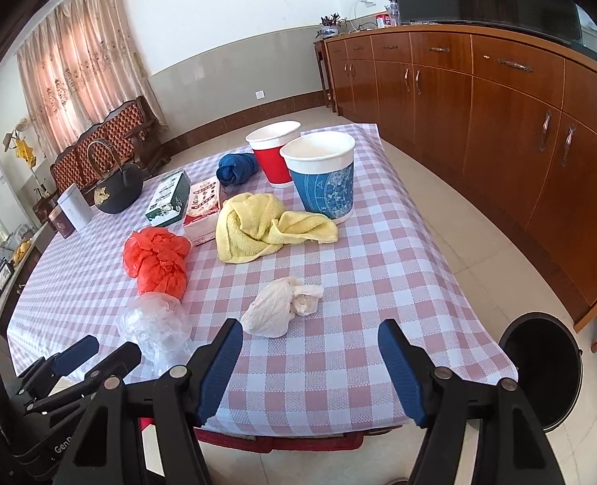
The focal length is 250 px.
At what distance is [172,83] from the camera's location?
6.196 feet

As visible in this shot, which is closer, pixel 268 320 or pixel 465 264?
pixel 268 320

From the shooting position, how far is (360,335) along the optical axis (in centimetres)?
16.5

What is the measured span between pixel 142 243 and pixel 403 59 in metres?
1.308

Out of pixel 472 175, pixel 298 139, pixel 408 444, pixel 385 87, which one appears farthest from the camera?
pixel 385 87

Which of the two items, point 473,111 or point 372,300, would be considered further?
point 473,111

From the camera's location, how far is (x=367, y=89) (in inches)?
53.45

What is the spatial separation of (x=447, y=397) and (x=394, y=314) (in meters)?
0.117

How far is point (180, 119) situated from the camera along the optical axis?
2.187m

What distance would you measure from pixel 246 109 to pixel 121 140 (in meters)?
1.372

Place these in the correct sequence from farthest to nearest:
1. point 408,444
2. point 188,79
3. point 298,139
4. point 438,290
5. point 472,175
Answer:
1. point 188,79
2. point 472,175
3. point 408,444
4. point 298,139
5. point 438,290

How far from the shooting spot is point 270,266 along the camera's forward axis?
237 mm

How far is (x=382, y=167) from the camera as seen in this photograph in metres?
0.330

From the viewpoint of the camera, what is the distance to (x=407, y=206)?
0.264 meters

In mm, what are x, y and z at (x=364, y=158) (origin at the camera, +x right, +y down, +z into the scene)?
(100, -130, 355)

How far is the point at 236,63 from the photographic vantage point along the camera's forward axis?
6.343 feet

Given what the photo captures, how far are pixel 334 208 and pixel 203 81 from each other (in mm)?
2576

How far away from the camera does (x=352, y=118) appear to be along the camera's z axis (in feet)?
5.971

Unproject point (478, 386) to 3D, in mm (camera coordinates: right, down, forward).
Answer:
(66, 52, 60)

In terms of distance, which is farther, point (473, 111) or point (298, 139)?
point (473, 111)

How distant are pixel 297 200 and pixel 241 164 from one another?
10.8cm

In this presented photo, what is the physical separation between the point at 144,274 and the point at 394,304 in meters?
0.230

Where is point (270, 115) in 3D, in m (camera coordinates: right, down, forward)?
(-0.308, -1.380, 2.400)
